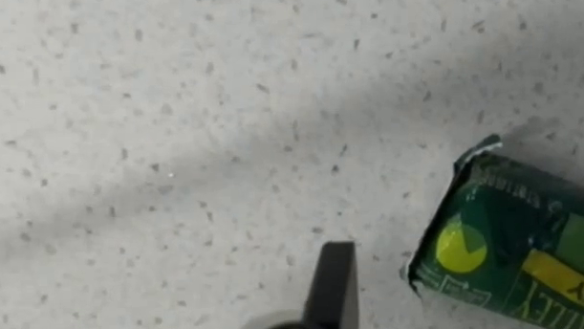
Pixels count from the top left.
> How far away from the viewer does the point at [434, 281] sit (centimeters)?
18.7
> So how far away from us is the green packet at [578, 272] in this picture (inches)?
7.0
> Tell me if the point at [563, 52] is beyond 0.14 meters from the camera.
yes
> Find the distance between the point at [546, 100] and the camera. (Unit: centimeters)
18.9
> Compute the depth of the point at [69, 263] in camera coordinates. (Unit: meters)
0.224
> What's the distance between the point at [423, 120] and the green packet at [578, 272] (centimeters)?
6.0
